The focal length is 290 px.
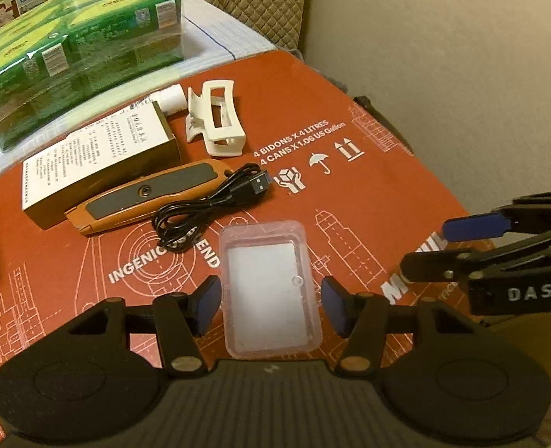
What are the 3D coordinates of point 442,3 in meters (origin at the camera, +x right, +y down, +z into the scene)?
(0.409, -0.526, 0.452)

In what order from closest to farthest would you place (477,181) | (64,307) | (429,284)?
(64,307)
(429,284)
(477,181)

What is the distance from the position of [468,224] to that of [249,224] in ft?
0.559

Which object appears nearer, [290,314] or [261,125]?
[290,314]

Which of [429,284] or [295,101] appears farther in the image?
[295,101]

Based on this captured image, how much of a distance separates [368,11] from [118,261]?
33.35 inches

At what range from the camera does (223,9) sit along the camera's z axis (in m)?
0.584

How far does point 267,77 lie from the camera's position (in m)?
0.314

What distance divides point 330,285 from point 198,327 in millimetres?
65

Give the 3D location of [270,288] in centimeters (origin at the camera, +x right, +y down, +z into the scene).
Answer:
(-0.4, 4.5, 19.7)

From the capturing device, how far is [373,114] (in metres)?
0.344

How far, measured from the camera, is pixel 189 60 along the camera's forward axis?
31.4 cm

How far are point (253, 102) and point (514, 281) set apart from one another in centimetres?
28.1

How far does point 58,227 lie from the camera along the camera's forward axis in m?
0.197

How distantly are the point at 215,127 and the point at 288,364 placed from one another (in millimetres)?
228

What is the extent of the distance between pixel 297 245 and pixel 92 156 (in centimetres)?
17.8

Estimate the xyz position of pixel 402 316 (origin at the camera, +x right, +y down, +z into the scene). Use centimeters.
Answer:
(4.4, 3.3, 9.0)

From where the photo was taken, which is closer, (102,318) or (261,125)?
(102,318)

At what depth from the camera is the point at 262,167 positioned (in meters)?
0.248

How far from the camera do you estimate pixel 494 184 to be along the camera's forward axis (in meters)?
0.629

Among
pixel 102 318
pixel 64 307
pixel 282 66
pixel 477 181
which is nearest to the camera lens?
pixel 102 318

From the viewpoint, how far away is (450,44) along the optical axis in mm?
513

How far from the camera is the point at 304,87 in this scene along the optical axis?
31.3 cm
